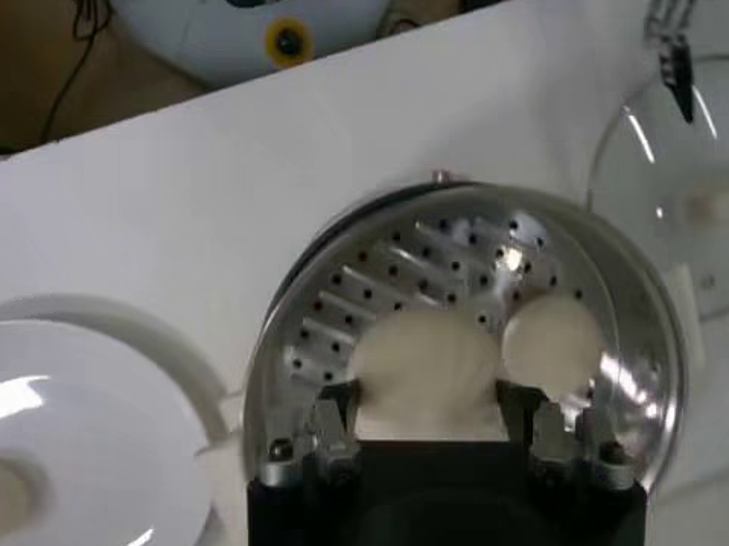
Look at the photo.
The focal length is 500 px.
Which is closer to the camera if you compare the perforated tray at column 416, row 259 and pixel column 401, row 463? Looks like pixel column 401, row 463.
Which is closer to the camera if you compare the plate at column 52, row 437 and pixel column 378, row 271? Looks like pixel column 378, row 271.
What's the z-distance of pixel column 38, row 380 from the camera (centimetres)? That's 49.0cm.
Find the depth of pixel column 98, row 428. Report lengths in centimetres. 50.4cm.
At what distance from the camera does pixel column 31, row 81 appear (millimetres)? Looks like 1108mm.
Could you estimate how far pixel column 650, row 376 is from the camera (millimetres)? Roughly 339mm.
